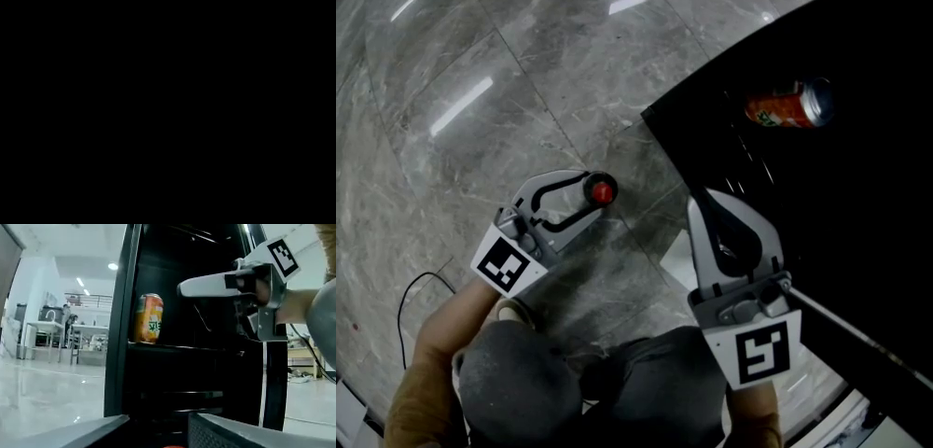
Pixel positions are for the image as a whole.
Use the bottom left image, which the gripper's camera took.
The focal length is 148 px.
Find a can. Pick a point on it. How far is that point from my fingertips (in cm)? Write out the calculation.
Where the fingertips would meet: at (171, 407), depth ≈ 11.0 cm
Can: at (149, 318), depth ≈ 32.1 cm
Ahead = object depth - fingertip depth = 32.1 - 11.0 = 21.1 cm
Right of the fingertips ≈ -3.3 cm
Down from the fingertips ≈ -9.9 cm
Straight-line distance = √(ahead² + right² + down²) = √(21.1² + (-3.3)² + (-9.9)²) = 23.5 cm
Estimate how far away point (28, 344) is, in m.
2.49
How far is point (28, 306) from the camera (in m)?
2.57
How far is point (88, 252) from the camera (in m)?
3.33
